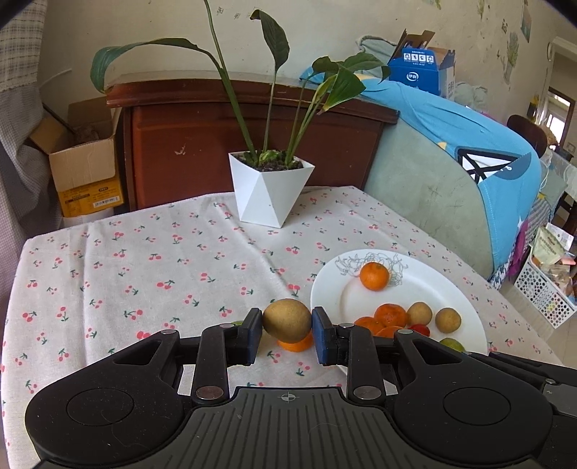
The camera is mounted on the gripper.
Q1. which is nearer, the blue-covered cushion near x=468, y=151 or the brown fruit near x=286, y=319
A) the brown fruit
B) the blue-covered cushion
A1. A

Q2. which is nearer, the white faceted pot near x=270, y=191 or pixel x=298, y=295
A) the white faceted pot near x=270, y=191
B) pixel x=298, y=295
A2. B

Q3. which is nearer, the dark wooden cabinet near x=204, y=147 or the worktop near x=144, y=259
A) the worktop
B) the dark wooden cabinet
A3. A

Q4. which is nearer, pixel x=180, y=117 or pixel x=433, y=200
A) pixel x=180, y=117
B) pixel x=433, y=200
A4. A

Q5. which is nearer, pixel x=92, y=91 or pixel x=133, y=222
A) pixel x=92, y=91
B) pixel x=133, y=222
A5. B

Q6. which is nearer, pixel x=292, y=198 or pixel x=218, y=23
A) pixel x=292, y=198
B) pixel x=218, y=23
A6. A

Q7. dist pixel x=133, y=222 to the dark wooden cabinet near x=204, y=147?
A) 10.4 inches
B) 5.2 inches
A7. B

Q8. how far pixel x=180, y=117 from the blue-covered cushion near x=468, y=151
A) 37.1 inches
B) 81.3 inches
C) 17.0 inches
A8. C

